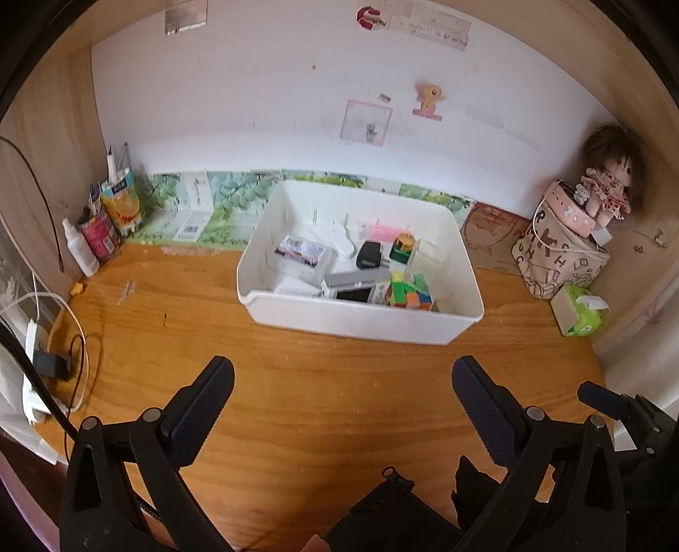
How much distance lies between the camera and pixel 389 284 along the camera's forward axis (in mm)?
343

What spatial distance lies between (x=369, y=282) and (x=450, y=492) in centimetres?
29.7

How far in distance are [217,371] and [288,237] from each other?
340 millimetres

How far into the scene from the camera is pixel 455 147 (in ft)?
1.228

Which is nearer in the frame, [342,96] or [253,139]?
[342,96]

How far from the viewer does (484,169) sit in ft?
1.304

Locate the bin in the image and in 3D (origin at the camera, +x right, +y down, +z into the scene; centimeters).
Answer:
[361, 327], at (2.6, 5.4, 32.3)

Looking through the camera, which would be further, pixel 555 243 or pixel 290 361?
pixel 555 243

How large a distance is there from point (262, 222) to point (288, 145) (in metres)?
0.151

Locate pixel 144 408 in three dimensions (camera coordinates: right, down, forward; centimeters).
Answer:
(-25.7, 16.4, 24.0)

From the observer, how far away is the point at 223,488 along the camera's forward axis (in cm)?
20.5

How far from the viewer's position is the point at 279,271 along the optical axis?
40.1 centimetres

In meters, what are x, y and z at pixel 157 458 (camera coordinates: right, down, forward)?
(-0.049, 0.047, 0.045)

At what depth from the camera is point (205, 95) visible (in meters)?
0.304

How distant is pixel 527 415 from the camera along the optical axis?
0.061m

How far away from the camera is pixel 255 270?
1.147 feet

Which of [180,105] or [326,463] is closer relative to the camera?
[326,463]

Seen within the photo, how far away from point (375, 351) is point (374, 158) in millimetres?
311
